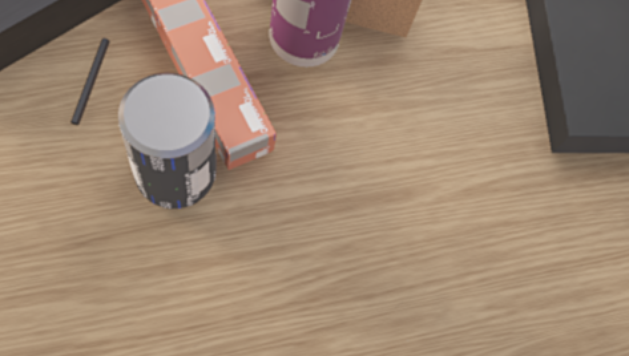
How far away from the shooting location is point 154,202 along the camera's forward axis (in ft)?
2.115

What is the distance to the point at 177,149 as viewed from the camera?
544 mm

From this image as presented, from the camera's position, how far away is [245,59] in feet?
2.331

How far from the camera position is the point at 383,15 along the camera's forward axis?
710 mm

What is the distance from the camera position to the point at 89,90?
0.677m

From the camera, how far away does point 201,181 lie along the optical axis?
617 mm

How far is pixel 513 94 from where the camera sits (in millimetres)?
729
